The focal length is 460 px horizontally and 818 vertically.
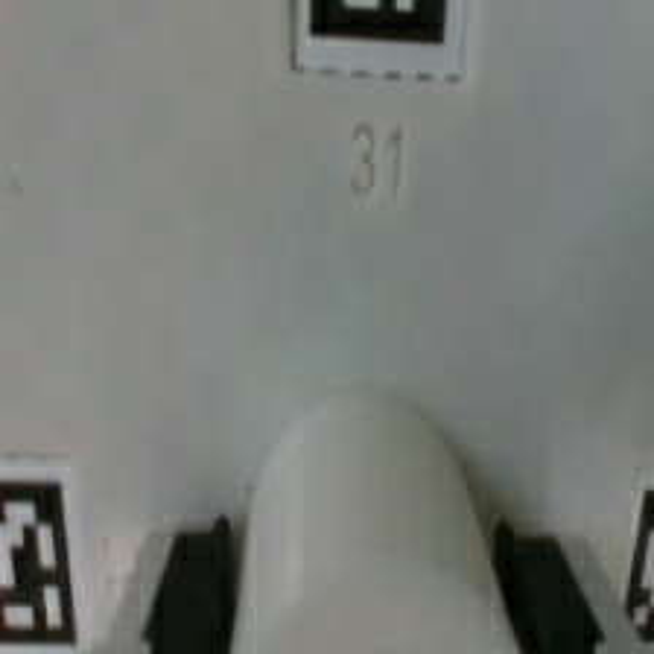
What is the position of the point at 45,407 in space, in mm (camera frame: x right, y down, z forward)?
(-46, 8, 74)

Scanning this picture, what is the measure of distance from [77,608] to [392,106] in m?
0.072

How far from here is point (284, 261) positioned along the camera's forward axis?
70mm

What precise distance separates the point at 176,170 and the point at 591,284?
2.61 inches

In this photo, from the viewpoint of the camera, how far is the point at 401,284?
7.1 centimetres

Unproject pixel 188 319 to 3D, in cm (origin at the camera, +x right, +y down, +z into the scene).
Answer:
(-2.2, 0.0, 7.1)

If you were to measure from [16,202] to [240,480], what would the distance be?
0.135 ft

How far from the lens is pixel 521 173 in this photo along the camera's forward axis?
0.071 metres

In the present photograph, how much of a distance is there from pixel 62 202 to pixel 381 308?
1.92 inches

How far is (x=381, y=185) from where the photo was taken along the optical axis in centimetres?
6.8

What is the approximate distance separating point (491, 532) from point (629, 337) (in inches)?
1.16

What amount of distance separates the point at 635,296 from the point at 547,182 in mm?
20

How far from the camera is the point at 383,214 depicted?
2.71 inches

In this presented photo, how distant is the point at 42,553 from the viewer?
79 millimetres

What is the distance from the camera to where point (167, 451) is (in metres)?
0.076

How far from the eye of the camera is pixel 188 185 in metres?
0.068

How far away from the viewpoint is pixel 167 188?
0.224 feet

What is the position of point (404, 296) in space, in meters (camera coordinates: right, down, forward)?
(0.011, -0.002, 0.072)
